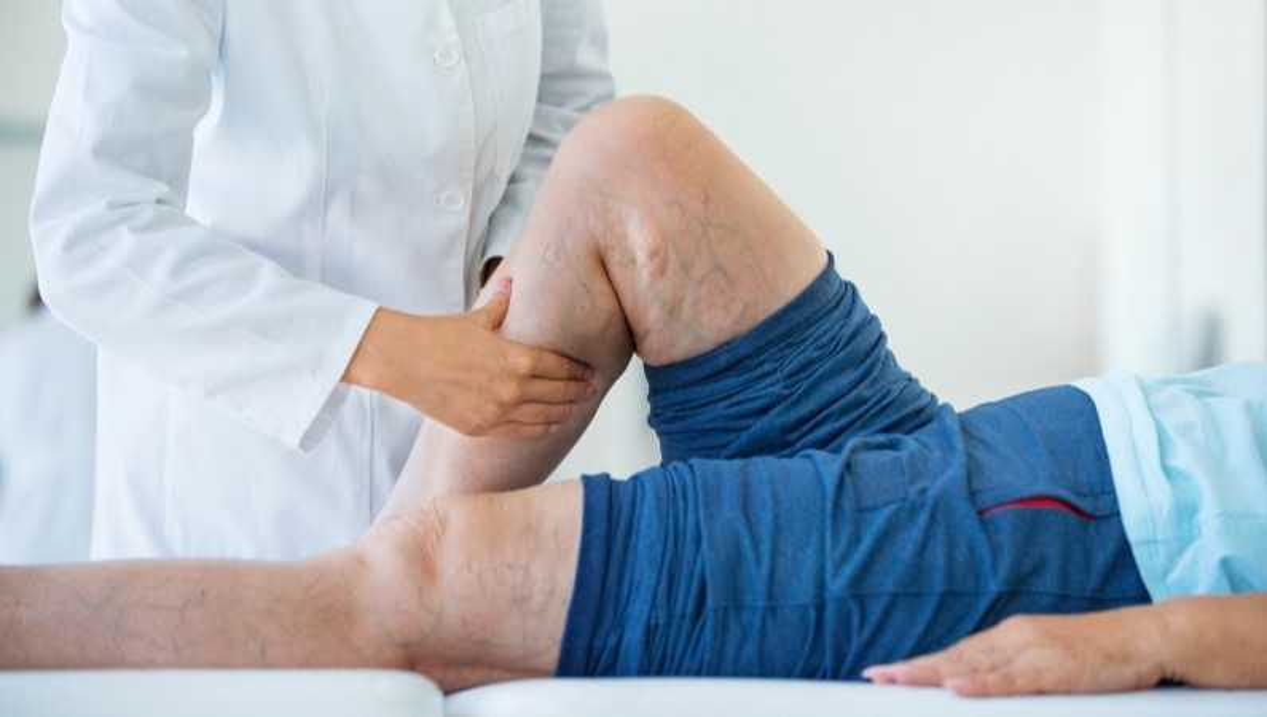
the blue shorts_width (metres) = 0.36
